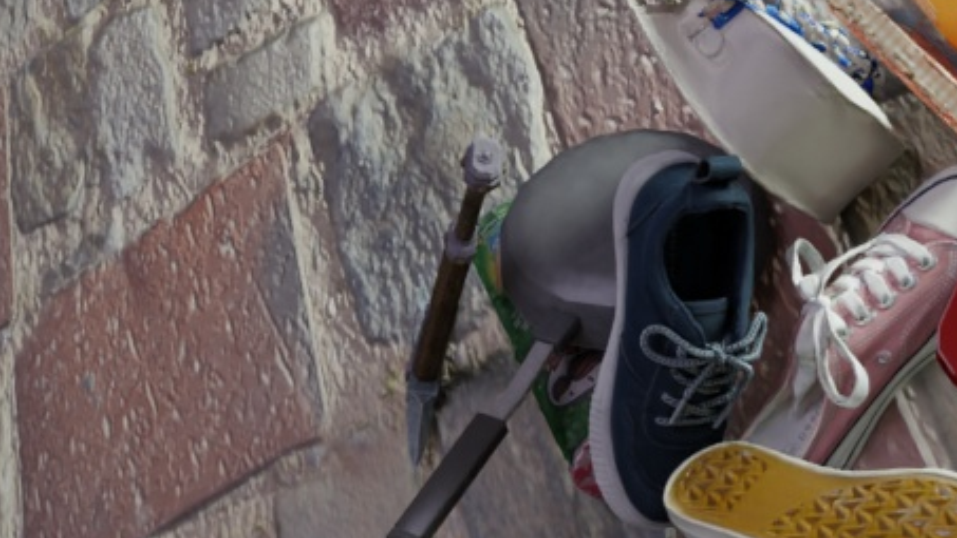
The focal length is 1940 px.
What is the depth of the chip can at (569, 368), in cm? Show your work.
Opposite edges: (478, 229), (600, 499)
True span parallel to the image plane ~ 19.1 cm
Span in the image = sqrt((600 - 478)**2 + (499 - 229)**2) = 296 px
Distance from the camera = focal length * true span / span in the image = 1940 * 19.1 / 296 = 125.2 cm
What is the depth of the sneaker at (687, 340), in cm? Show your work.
Opposite edges: (704, 156), (659, 524)
True span parallel to the image plane ~ 21.2 cm
Span in the image = sqrt((704 - 659)**2 + (524 - 156)**2) = 371 px
Distance from the camera = focal length * true span / span in the image = 1940 * 21.2 / 371 = 110.9 cm
